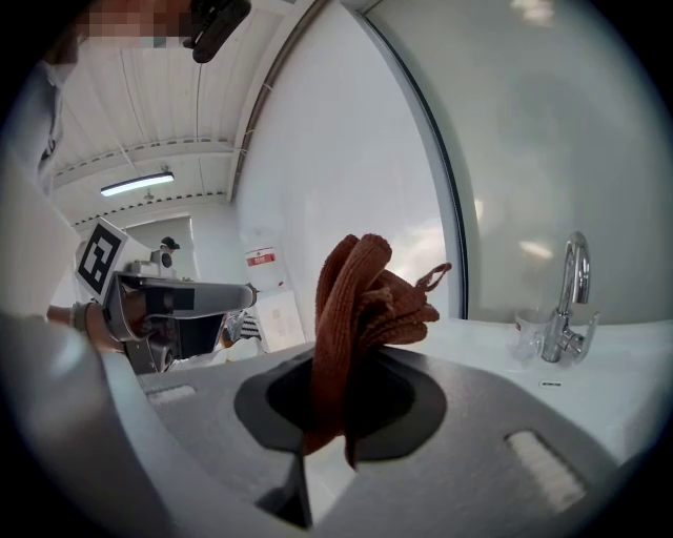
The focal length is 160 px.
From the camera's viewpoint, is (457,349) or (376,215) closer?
(457,349)

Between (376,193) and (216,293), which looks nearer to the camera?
(216,293)

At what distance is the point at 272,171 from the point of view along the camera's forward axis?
119.3 centimetres

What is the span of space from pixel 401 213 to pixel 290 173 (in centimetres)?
82.8

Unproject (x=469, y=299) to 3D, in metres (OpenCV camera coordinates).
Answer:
(0.451, 0.128, 0.446)

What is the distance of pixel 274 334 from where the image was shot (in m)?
1.049

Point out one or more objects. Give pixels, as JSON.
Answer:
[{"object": "cloth", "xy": [358, 289]}]

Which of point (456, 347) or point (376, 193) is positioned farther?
point (376, 193)

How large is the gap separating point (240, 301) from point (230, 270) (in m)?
4.027

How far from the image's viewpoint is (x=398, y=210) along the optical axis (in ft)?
1.501

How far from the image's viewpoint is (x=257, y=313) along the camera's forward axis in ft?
3.274

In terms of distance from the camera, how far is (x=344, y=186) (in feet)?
1.999

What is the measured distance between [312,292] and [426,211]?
778 mm

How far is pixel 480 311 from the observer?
1.375 ft

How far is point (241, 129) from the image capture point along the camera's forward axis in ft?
4.760

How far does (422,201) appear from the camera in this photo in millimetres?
395

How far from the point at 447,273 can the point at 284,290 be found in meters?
1.046

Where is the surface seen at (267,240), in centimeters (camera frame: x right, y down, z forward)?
(-53.3, -17.1, 113.1)
